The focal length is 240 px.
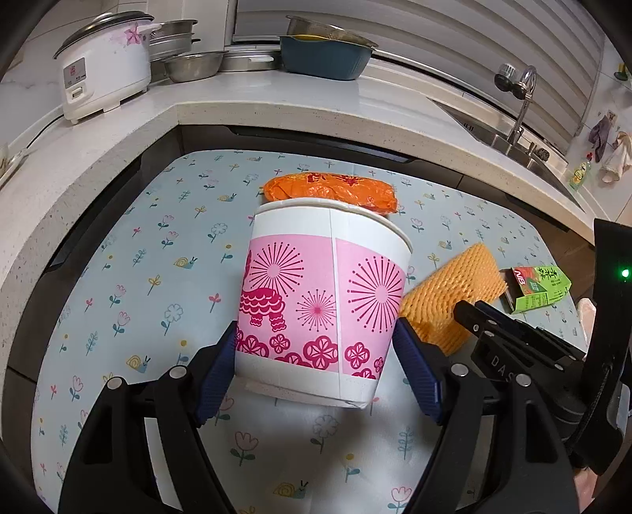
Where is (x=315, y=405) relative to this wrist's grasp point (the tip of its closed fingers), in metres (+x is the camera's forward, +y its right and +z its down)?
(0.006, -0.001, 0.062)

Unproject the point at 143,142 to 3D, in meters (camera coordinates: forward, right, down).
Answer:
(0.245, -0.240, -0.157)

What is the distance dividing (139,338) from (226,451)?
10.6 centimetres

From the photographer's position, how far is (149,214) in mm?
231

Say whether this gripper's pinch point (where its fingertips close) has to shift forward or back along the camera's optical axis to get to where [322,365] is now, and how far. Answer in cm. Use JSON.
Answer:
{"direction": "back", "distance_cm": 4.0}

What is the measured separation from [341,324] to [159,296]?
160mm

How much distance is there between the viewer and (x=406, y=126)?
31.4 centimetres

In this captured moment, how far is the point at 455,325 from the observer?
165mm

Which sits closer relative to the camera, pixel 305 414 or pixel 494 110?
pixel 305 414

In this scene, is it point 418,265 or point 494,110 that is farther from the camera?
point 494,110

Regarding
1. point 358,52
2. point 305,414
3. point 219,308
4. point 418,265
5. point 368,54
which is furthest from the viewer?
point 368,54

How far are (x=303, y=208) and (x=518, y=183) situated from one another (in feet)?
1.50

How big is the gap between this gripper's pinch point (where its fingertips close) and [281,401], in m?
0.06

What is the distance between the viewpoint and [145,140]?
249mm

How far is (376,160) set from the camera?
350 millimetres

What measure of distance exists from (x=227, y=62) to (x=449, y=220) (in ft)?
2.20

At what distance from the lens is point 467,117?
66.7cm

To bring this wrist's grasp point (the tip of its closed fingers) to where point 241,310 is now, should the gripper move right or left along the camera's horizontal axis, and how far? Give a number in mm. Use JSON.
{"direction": "left", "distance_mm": 35}

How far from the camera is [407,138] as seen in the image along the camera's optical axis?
0.32m

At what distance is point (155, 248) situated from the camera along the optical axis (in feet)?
0.66

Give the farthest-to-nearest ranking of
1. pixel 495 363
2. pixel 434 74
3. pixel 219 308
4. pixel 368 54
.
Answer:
pixel 434 74
pixel 368 54
pixel 219 308
pixel 495 363

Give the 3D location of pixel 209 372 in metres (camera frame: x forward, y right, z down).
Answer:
(0.075, -0.039, 0.042)

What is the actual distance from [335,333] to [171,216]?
230 millimetres

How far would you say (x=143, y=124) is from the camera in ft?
0.76

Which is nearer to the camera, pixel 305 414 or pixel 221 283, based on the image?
pixel 305 414

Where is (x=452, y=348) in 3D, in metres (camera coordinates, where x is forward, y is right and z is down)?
(0.162, 0.109, 0.074)

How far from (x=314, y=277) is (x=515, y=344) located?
11.7cm
